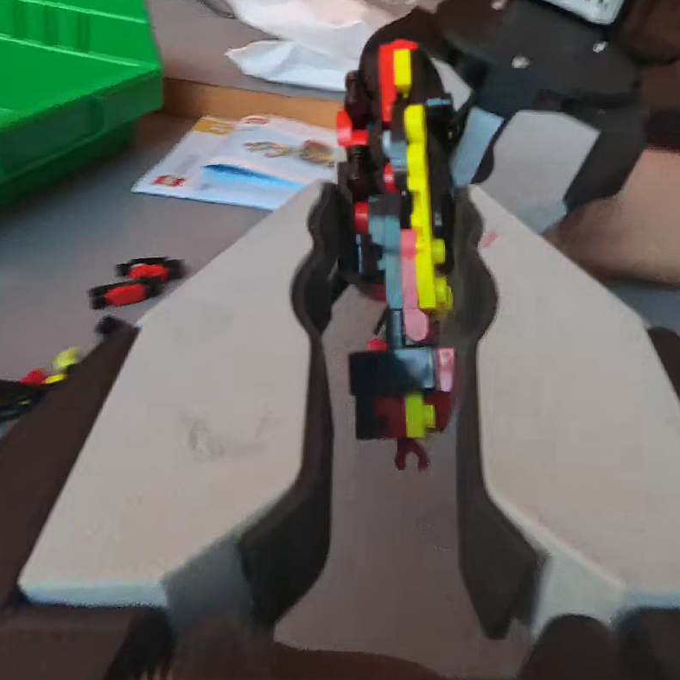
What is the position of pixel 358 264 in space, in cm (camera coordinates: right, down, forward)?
(0.5, -1.6, 14.0)

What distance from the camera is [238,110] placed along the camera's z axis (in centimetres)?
49.7

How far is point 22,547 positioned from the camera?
0.073 m

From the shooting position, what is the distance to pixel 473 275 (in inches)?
4.28

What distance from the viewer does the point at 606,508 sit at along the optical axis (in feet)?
0.233

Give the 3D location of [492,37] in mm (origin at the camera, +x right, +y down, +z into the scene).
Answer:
(52, -103, 219)

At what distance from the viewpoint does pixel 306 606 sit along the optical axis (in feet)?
0.668

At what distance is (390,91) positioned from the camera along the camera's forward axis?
0.124 m

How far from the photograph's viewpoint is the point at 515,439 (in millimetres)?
79

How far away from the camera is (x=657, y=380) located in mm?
84

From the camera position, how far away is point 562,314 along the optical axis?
9.4 cm
